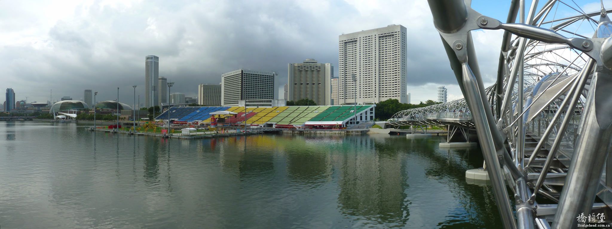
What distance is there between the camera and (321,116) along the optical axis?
71062mm

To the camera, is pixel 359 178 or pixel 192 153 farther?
pixel 192 153

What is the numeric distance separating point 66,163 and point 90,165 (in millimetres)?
2559

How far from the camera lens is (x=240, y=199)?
51.0 feet

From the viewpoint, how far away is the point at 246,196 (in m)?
16.1

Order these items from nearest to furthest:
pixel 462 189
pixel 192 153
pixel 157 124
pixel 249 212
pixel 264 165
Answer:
pixel 249 212, pixel 462 189, pixel 264 165, pixel 192 153, pixel 157 124

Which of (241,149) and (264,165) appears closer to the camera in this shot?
(264,165)

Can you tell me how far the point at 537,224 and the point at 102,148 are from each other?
37.9m

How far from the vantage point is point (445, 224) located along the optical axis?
1264 centimetres

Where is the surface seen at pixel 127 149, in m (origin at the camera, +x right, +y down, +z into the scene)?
(-17.51, 3.44, 34.34)

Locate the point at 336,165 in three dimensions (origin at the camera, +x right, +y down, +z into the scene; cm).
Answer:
(218, 368, 2498)

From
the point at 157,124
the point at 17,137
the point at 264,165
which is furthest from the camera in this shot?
the point at 157,124

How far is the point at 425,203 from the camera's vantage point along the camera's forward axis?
15336 mm

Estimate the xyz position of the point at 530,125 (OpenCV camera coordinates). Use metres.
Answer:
(15.46, 0.75, 24.11)

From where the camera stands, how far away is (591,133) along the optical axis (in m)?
4.78

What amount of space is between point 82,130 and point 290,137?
43.4 m

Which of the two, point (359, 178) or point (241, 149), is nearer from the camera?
point (359, 178)

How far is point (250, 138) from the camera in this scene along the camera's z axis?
160ft

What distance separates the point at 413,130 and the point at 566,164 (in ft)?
137

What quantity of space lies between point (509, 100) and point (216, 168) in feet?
62.5

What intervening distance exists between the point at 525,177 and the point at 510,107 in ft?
15.2

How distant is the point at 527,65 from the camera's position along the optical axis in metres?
20.8

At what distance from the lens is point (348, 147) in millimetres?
38000
